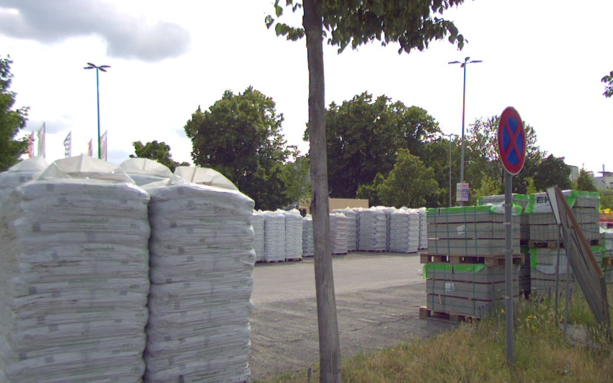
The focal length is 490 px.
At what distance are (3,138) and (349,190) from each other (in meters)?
64.5

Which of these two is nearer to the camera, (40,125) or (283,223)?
(283,223)

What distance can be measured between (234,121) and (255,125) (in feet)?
11.2

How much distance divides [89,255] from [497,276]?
16.5ft

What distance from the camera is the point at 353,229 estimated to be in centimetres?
2410

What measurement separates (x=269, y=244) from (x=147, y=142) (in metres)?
24.5

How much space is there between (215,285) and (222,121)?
2212 inches

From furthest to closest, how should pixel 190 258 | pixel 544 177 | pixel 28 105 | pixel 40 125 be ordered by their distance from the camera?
pixel 544 177 → pixel 40 125 → pixel 28 105 → pixel 190 258

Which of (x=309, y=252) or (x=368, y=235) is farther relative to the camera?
(x=368, y=235)

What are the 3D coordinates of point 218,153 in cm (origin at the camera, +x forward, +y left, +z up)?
(6775, 1209, 499)

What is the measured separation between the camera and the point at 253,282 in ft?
40.5

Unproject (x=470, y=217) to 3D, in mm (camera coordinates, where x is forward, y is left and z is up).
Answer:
(6458, -2205, -338)

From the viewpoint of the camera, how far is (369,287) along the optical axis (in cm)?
1116

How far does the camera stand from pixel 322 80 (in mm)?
2910

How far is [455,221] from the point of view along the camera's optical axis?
22.7 feet

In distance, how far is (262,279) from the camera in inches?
520

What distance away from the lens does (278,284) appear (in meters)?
11.9

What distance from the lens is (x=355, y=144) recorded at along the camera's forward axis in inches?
2995

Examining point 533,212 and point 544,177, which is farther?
point 544,177

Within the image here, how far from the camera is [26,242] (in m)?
2.96

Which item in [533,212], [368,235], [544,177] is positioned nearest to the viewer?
[533,212]

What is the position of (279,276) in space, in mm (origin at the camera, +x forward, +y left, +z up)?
(13790, 777, -2336)

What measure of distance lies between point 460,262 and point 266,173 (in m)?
69.6
